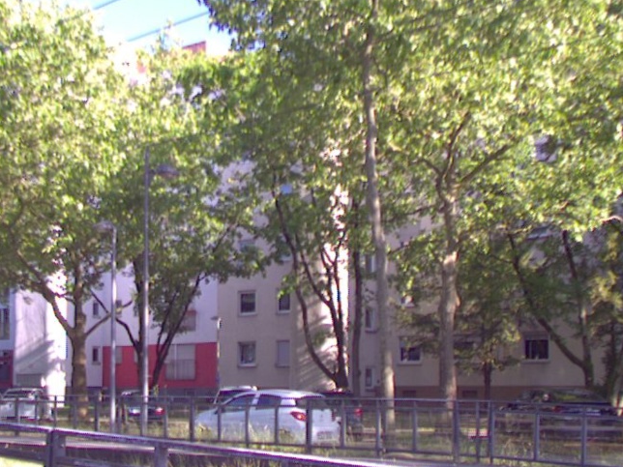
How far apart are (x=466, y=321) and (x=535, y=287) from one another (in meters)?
4.86

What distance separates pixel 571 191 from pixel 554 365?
592 inches

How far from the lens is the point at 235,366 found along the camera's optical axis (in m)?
52.6

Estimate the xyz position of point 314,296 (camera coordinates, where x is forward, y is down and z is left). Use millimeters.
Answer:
(45889, 2941, -69)

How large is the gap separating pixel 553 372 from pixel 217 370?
730 inches

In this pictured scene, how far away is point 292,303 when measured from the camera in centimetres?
4654

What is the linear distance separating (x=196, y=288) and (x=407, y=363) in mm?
11107

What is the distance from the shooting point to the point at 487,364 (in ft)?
133

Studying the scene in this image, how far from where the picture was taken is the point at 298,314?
152ft

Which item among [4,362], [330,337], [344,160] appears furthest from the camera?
[4,362]

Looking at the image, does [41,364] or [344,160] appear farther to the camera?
[41,364]

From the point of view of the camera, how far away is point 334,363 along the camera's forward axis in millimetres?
45130

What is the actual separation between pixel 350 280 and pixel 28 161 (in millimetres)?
16647

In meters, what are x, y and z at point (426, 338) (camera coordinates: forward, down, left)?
(47.27, 5.00, -5.42)

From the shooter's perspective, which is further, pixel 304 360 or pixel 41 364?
pixel 41 364

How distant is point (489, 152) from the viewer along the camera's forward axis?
2995cm

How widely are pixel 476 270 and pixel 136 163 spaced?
13.0m

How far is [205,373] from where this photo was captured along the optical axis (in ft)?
176

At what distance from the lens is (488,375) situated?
139 feet

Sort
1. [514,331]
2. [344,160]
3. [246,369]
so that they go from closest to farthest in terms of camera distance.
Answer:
[344,160] → [514,331] → [246,369]

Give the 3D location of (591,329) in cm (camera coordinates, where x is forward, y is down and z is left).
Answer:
(3966, 380, -1099)

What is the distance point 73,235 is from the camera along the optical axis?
32.4m

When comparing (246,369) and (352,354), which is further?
(246,369)
